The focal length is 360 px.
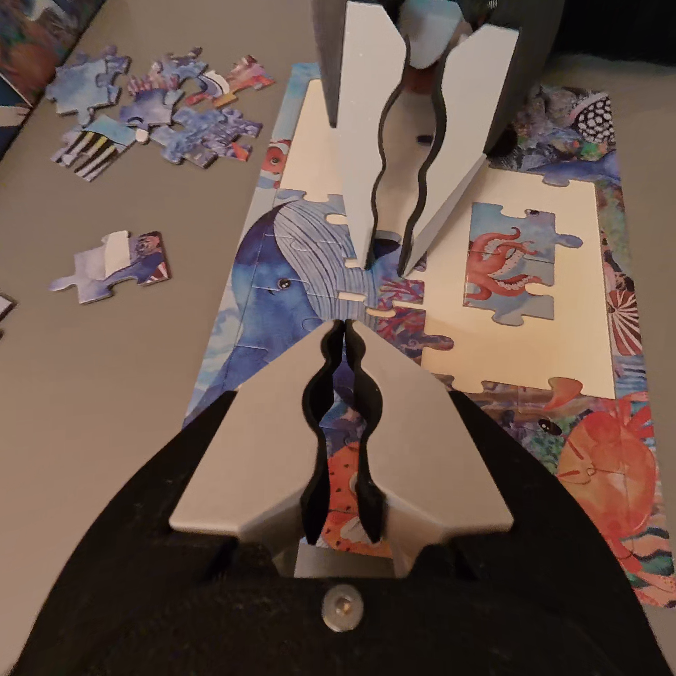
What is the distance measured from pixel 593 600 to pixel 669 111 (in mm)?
323

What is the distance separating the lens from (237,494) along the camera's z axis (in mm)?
69

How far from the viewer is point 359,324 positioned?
0.127 metres

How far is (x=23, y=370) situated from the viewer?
184 mm

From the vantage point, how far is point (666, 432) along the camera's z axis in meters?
0.158

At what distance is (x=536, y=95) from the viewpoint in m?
0.251

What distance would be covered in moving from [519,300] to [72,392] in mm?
231

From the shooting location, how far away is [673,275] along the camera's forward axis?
7.55 inches

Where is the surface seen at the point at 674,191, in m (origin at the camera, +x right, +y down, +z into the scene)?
(0.202, -0.085, 0.214)

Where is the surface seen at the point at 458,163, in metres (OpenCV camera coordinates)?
(0.053, -0.075, 0.162)

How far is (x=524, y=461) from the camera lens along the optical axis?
74 millimetres

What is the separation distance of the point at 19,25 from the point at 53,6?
3.5 cm

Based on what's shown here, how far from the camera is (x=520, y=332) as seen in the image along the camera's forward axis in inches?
7.16

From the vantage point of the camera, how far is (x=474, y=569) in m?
0.055

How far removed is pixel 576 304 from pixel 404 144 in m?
0.142

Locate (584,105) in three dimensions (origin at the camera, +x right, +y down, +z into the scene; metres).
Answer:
(0.165, -0.152, 0.246)

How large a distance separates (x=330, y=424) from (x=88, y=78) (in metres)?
0.293
